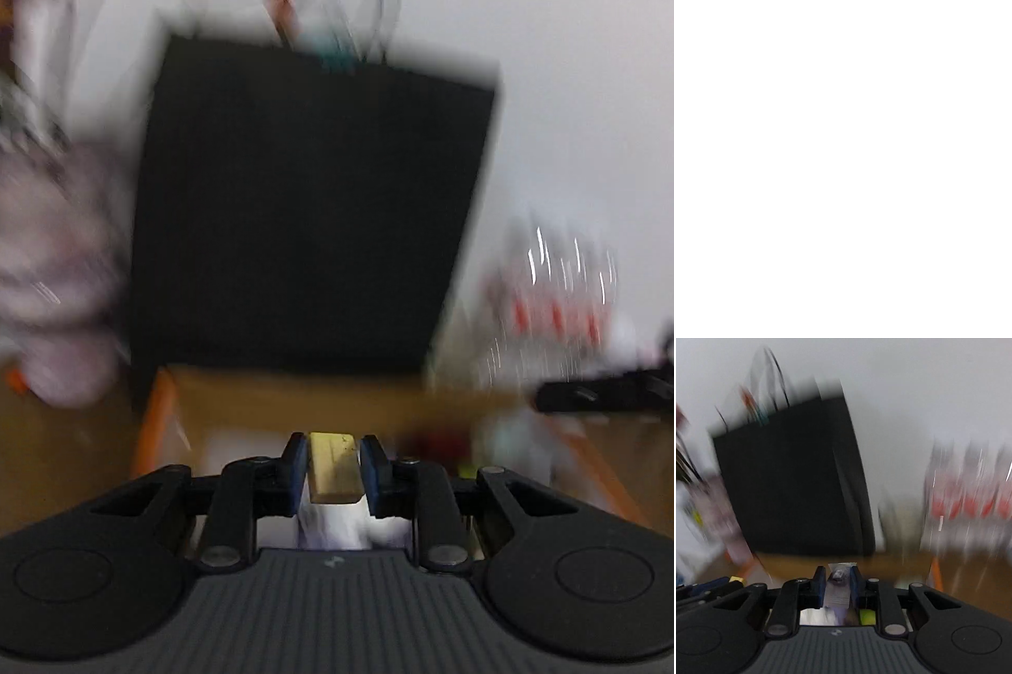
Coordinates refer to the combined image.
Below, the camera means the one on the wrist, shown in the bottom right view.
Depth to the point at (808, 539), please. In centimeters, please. 32.9
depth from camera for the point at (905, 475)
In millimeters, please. 350
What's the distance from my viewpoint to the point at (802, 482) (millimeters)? 278
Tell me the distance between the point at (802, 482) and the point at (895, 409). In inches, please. 7.5
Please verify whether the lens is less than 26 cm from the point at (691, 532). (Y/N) N
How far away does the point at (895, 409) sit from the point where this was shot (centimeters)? 29.4
